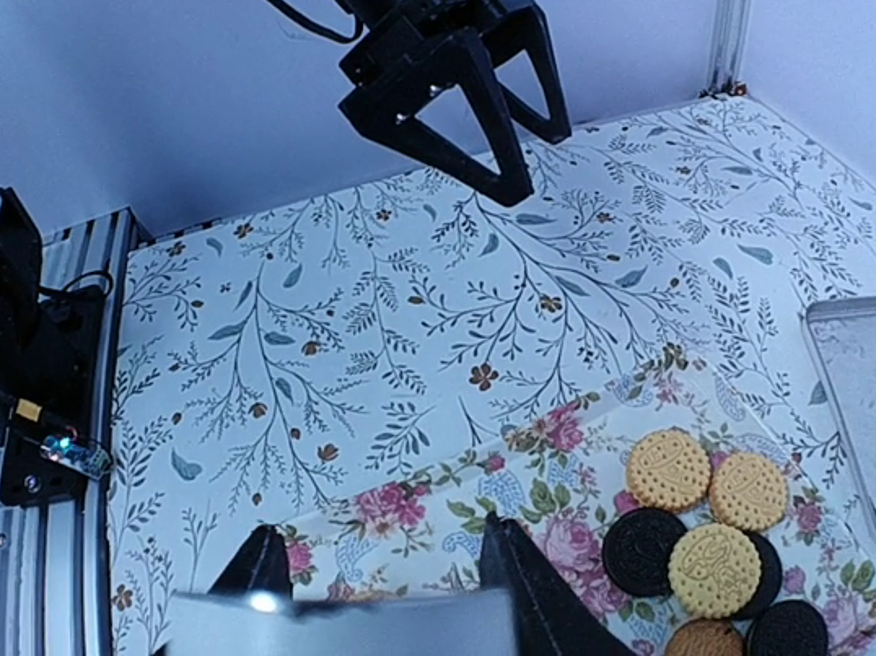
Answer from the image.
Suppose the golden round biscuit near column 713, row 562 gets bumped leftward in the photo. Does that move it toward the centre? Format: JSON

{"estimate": "yes"}

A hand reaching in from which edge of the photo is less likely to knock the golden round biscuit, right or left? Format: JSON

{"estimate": "left"}

